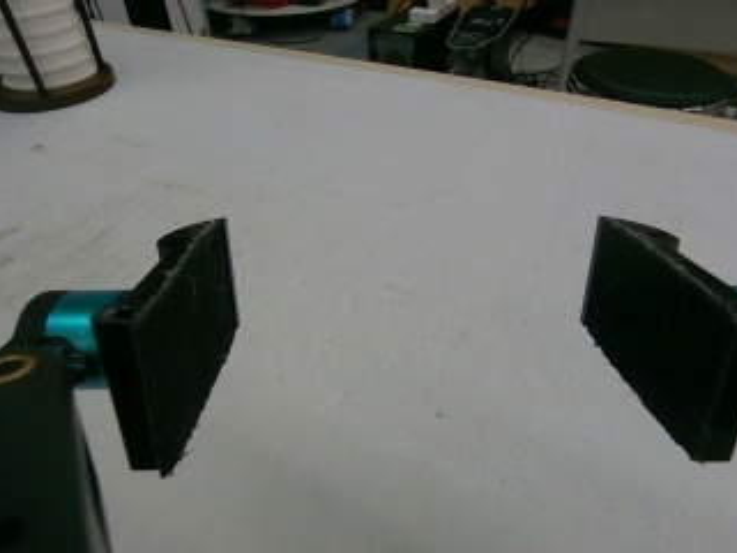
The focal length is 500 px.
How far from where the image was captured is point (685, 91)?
954 millimetres

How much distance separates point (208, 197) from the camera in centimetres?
30.9

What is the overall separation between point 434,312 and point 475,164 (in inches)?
5.56

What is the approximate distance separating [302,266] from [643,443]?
167 millimetres

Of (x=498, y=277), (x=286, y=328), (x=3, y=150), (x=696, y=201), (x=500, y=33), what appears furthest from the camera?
(x=500, y=33)

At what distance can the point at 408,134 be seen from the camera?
0.366 meters

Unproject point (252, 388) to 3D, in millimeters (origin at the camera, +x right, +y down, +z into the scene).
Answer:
(-47, 45, 200)

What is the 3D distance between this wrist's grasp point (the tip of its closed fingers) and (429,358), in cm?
10.1

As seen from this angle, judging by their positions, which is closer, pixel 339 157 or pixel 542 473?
pixel 542 473

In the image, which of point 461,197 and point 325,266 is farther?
point 461,197

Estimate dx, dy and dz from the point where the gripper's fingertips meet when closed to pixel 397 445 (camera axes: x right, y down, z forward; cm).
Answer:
(0.1, 5.3, 6.7)

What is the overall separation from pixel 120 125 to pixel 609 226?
39.5cm

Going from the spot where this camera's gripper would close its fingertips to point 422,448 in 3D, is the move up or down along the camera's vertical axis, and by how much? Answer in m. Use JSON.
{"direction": "down", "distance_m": 0.053}

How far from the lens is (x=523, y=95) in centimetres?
41.4

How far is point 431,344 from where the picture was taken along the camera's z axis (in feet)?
0.704

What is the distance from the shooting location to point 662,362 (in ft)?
0.287

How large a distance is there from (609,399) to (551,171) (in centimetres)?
17.5

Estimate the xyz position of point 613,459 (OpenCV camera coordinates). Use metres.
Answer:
(0.086, 0.064, 0.173)

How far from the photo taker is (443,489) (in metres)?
0.167

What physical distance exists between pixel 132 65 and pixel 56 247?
0.310 meters

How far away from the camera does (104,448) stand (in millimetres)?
182

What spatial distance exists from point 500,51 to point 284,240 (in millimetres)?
1778

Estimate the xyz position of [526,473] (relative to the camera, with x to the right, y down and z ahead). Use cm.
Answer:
(5.4, 6.8, 17.0)

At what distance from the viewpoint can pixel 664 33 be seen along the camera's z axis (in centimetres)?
154.8

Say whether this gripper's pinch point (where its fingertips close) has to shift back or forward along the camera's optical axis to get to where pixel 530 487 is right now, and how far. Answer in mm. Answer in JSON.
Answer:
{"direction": "forward", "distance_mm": 54}

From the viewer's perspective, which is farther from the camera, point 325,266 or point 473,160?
point 473,160

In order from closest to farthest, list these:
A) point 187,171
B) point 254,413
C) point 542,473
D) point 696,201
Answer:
1. point 542,473
2. point 254,413
3. point 696,201
4. point 187,171
